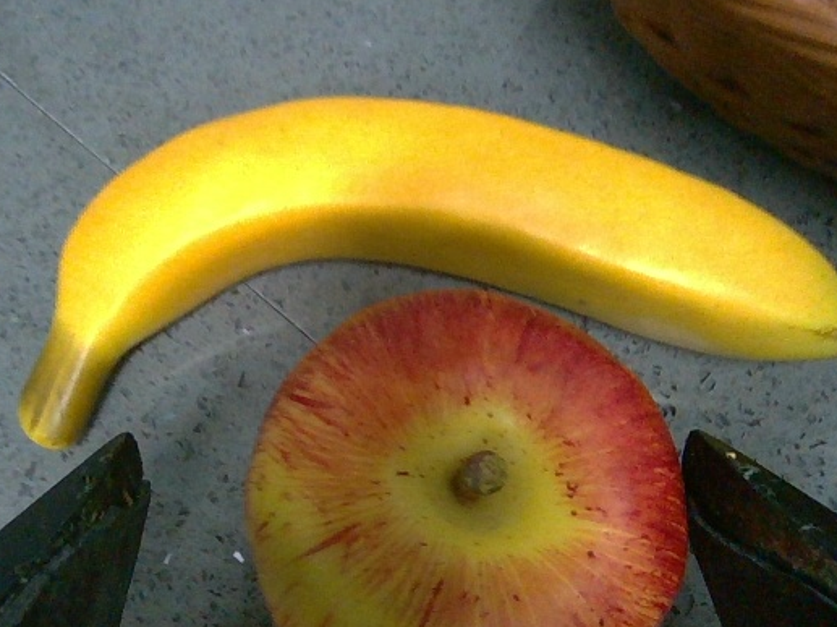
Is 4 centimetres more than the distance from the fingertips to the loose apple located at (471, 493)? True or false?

true

